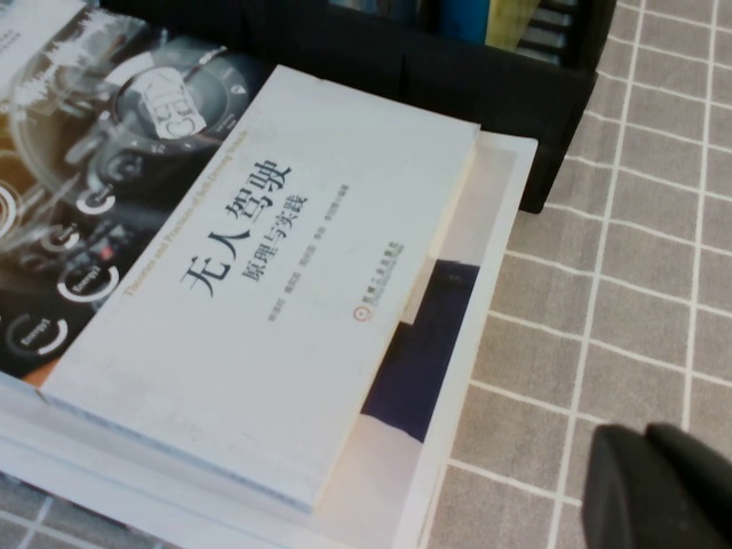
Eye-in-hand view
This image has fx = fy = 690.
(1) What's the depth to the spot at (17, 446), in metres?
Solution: 0.243
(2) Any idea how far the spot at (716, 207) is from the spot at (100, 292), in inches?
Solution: 13.0
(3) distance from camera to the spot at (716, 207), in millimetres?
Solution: 395
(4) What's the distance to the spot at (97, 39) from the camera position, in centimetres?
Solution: 34.7
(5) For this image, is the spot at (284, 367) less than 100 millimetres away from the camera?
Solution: No.
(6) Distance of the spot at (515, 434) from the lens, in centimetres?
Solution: 31.2
